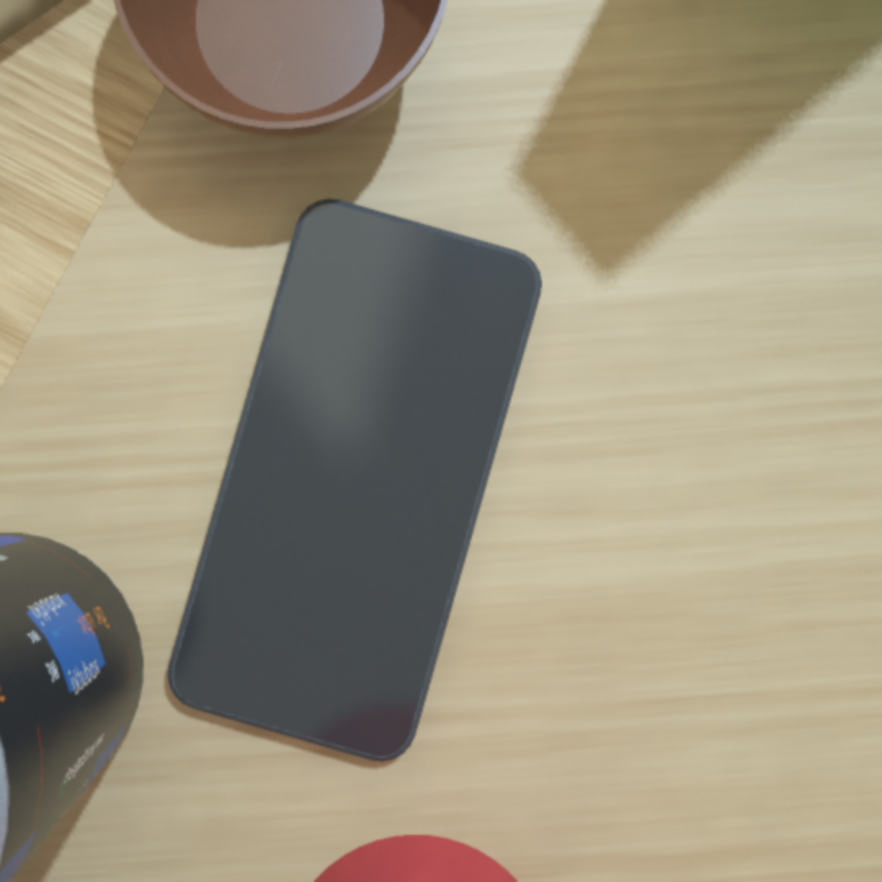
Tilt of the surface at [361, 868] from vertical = 5 deg
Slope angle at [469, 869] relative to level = 85 deg
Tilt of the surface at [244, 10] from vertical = 90 deg
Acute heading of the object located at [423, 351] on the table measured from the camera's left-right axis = 74 deg
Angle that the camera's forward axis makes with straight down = 6 deg
